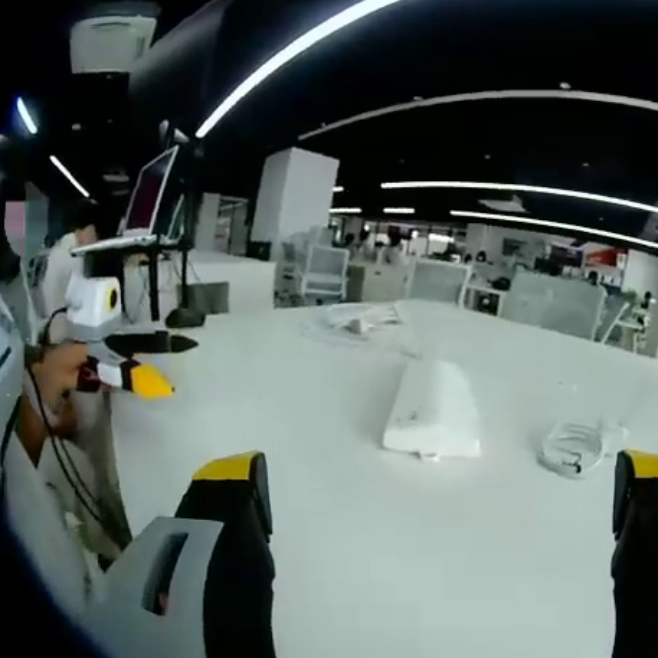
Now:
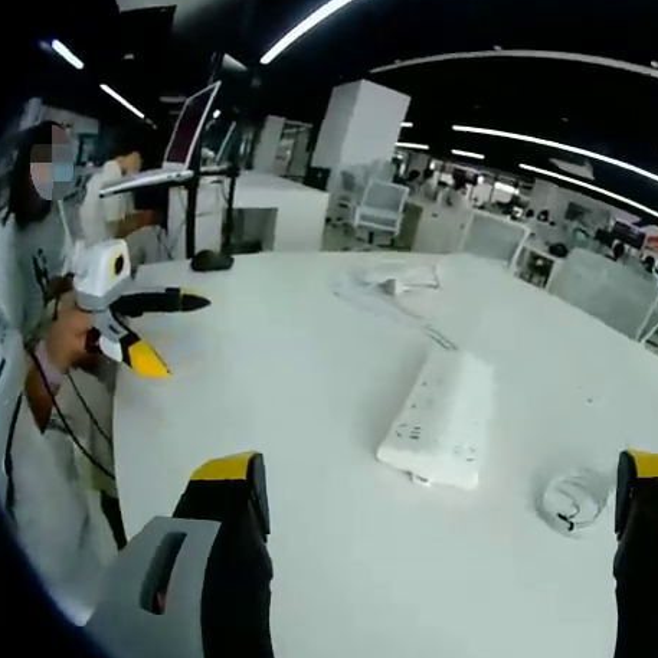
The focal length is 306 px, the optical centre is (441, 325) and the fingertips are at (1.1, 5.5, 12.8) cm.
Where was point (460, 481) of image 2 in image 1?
[463, 451]
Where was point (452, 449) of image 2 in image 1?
[450, 427]
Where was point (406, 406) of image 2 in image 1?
[397, 404]
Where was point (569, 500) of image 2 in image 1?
[569, 452]
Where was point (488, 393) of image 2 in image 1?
[469, 388]
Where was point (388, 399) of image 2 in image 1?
[375, 402]
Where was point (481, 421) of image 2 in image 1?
[469, 406]
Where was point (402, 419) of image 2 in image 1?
[396, 412]
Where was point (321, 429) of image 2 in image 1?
[322, 431]
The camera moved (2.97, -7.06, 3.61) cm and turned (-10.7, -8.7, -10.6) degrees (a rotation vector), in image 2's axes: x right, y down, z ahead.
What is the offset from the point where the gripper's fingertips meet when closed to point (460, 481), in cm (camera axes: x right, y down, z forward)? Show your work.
Match in image 1: (463, 451)
Lens distortion: too large to triangulate
Depth by eye ≈ 26.0 cm
Right of the camera ≈ 1.7 cm
Down from the camera ≈ 14.7 cm
Offset = (right, down, depth) - fingertips = (1.7, 14.7, 26.0) - (1.1, 5.5, 12.8) = (0.6, 9.2, 13.2) cm
Between the fingers? no
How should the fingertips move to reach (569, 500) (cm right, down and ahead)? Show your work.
Match in image 1: (569, 452)
Lens distortion: too large to triangulate
Depth by eye ≈ 25.7 cm
Right of the camera ≈ 13.1 cm
Down from the camera ≈ 18.0 cm
Offset = (right, down, depth) - fingertips = (13.1, 18.0, 25.7) - (1.1, 5.5, 12.8) = (12.0, 12.5, 12.9) cm
Between the fingers? no
